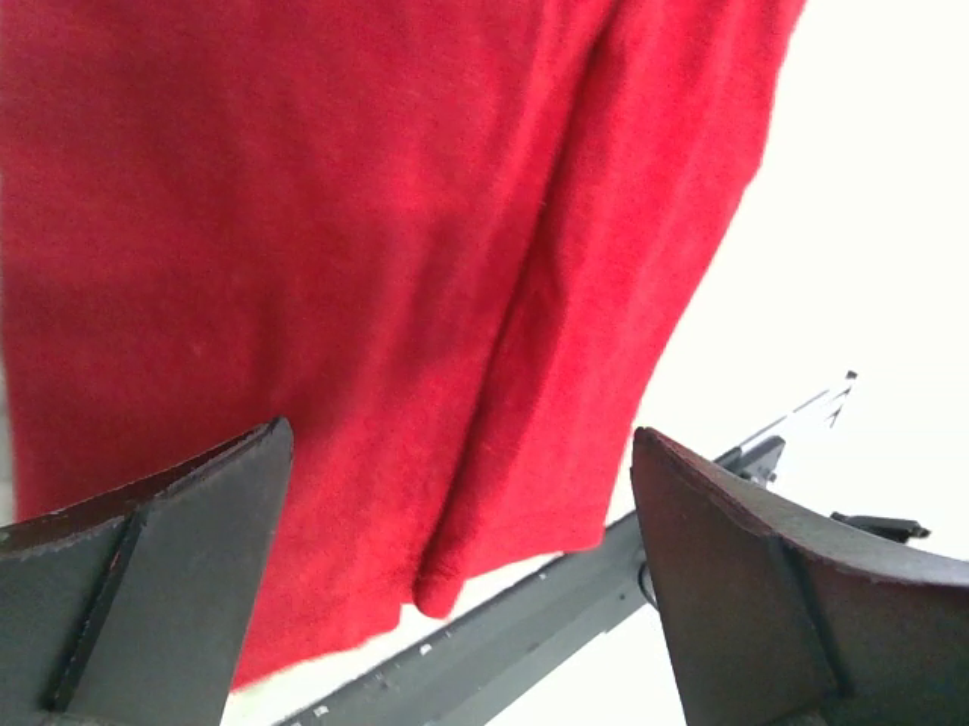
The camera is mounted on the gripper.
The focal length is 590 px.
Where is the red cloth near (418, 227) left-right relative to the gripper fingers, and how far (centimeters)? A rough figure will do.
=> Probably 1 cm to the left.
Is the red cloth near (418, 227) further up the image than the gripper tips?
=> Yes.
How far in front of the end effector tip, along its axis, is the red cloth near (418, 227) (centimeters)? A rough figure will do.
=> 4 cm ahead.
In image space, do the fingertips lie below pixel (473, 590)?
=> No.
